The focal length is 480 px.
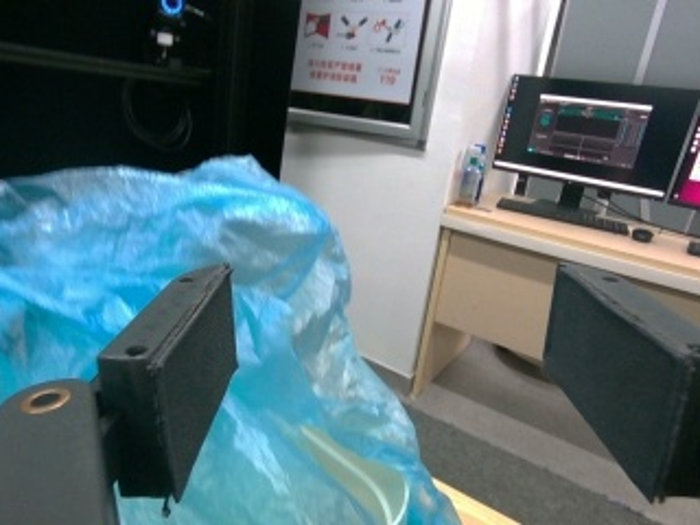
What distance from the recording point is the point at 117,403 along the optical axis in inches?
2.56

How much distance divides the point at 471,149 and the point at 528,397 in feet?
3.286

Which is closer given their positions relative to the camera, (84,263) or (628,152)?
(84,263)

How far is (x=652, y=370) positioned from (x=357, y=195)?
1682mm

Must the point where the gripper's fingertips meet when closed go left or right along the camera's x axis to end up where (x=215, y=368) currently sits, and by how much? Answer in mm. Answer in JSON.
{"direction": "left", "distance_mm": 34}

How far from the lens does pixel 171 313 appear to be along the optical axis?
7.7 cm

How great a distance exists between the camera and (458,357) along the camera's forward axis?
2.102 m

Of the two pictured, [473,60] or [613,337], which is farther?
[473,60]

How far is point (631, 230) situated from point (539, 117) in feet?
1.717

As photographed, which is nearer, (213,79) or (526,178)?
(213,79)

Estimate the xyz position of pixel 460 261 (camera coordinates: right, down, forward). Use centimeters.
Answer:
(37.2, -0.4, 160.0)

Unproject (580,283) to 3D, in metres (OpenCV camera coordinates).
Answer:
(0.045, 0.004, 0.091)

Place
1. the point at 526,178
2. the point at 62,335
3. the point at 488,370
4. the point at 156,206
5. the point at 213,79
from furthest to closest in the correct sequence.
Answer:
the point at 526,178 > the point at 488,370 > the point at 213,79 > the point at 156,206 > the point at 62,335

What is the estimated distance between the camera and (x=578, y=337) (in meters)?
0.092

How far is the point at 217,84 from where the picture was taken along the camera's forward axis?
1.536 meters

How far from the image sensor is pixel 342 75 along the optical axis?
163.7 centimetres

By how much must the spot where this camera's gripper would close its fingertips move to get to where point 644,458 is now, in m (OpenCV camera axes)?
(0.037, 0.024, -0.038)

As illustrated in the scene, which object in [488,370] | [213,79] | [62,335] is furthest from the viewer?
[488,370]

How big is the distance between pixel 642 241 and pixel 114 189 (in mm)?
1632

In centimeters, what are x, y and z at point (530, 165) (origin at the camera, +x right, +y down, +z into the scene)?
(67.5, -36.4, 177.0)

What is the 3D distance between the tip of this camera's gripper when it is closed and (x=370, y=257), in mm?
1650

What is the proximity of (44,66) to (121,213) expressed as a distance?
53.15 inches

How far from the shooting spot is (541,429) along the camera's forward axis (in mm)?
1682

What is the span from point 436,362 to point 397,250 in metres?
0.509

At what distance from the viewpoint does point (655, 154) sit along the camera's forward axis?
5.062 feet

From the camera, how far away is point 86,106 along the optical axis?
1315mm

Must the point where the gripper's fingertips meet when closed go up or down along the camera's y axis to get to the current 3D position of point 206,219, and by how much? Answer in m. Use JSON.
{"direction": "up", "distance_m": 0.020}
